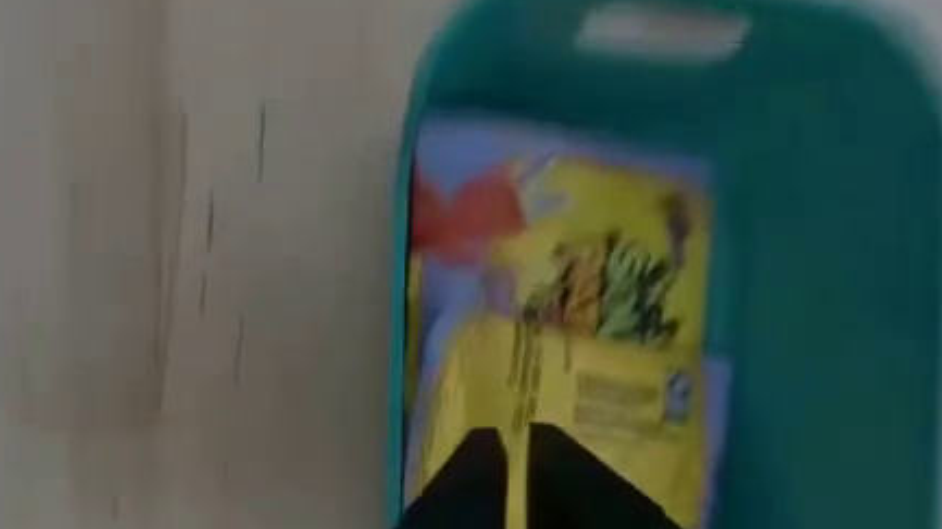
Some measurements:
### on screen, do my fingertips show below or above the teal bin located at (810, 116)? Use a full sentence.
The fingertips appear below the teal bin located at (810, 116) in the camera image.

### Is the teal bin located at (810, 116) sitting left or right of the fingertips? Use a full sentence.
With respect to the fingers, the teal bin located at (810, 116) is located on the right.

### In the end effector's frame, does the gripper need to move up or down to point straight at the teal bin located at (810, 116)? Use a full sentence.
For pointing at the teal bin located at (810, 116), the required vertical shift in gripper coordinates is up.

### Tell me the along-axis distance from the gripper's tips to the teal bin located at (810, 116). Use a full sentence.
Along the gripper's pointing direction, the teal bin located at (810, 116) lies ahead of the fingertips by 5.9 cm.

